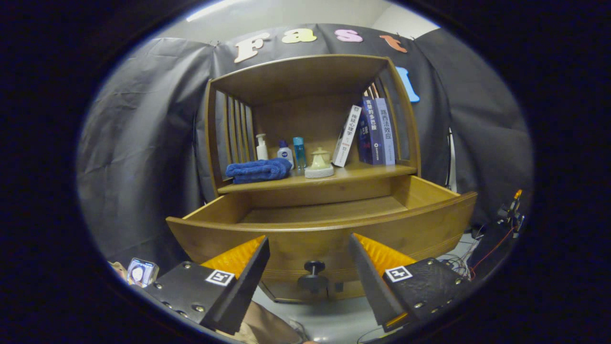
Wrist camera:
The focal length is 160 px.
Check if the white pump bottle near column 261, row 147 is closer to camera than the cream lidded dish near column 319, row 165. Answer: No.
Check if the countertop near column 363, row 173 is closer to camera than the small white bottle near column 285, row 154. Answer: Yes.
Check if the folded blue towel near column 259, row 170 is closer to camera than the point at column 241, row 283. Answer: No.
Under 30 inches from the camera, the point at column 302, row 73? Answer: Yes.
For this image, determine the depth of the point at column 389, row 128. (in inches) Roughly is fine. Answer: Roughly 17 inches.
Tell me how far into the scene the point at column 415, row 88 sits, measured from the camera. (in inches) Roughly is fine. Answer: Roughly 24 inches.
